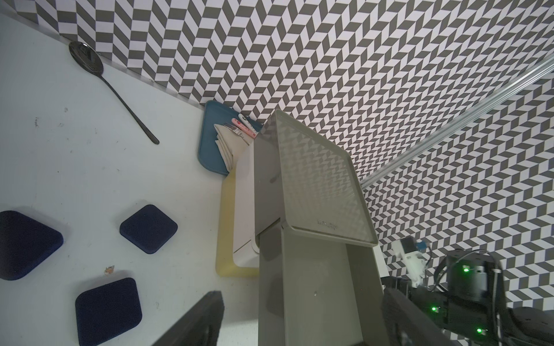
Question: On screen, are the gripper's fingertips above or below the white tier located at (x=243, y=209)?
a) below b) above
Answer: a

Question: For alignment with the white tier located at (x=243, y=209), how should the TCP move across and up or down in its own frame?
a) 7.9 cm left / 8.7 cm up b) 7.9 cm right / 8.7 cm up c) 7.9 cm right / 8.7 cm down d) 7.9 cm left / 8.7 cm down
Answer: d

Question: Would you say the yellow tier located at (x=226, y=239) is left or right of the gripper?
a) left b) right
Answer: a

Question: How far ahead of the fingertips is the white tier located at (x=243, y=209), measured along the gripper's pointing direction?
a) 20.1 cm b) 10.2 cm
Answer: a

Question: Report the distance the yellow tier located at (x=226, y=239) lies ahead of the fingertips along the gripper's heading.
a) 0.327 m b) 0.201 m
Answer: b

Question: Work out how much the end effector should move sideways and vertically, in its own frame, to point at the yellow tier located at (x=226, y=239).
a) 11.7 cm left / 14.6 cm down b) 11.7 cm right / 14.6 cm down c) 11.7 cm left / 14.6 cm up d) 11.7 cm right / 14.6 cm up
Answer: a

